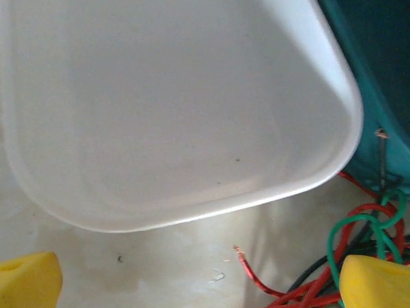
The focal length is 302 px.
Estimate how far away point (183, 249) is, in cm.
17.5
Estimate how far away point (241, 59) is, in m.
0.226
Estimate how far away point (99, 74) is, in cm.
21.1
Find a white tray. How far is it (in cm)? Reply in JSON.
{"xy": [173, 89], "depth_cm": 21.3}
